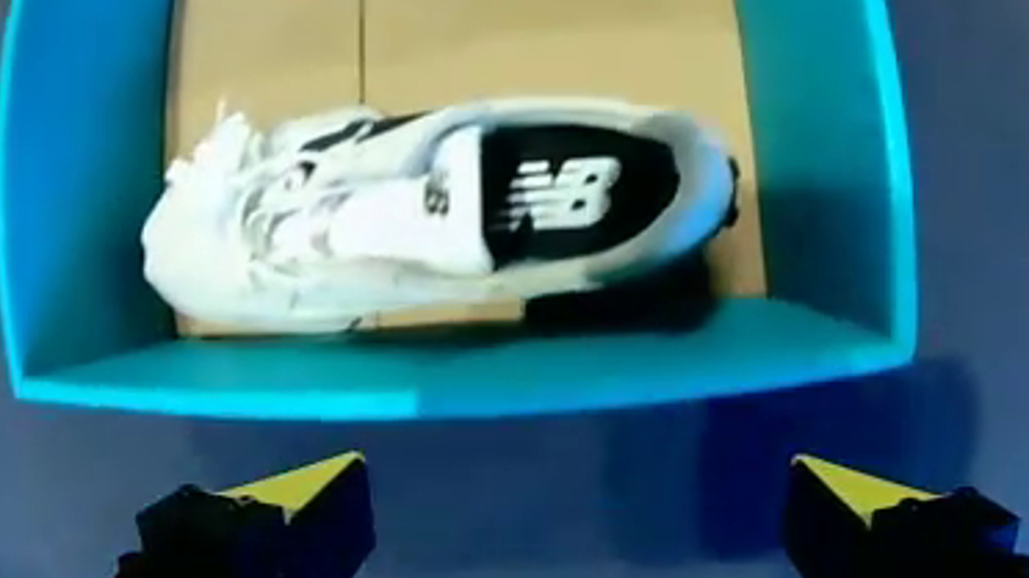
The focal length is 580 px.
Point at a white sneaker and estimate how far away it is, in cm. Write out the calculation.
Location: (325, 222)
Opposite edges: (433, 112), (444, 305)
Size in the image = √((444 − 433)² + (305 − 112)²) = 193 px
Real size ≈ 6.8 cm
Depth = focal length × real size / size in the image = 580 × 6.8 / 193 = 20.4 cm
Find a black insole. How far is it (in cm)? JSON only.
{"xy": [571, 189], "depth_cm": 25.3}
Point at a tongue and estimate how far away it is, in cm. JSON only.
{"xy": [421, 222], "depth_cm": 19.7}
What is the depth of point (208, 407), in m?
0.166
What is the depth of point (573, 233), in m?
0.251
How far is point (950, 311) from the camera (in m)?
0.305
